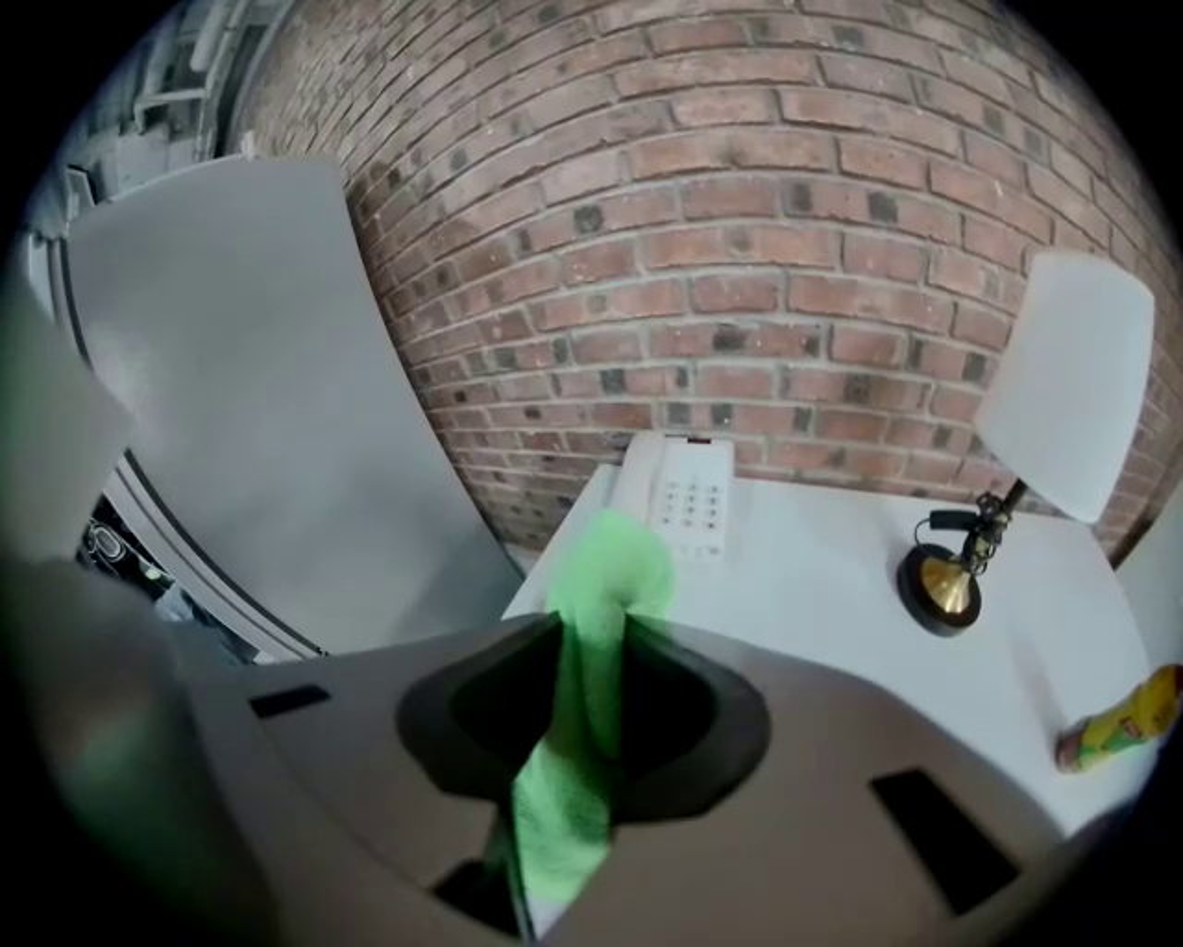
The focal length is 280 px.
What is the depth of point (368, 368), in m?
0.426
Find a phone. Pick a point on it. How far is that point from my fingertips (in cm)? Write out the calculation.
Where the fingertips would meet: at (577, 605), depth ≈ 10.7 cm
Phone: at (675, 481), depth ≈ 38.9 cm
Ahead = object depth - fingertip depth = 38.9 - 10.7 = 28.2 cm
Right of the fingertips ≈ 12.2 cm
Down from the fingertips ≈ -4.2 cm
Total distance = √(ahead² + right² + down²) = √(28.2² + 12.2² + (-4.2)²) = 31.0 cm
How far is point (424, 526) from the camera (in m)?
0.580
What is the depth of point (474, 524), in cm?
72.9
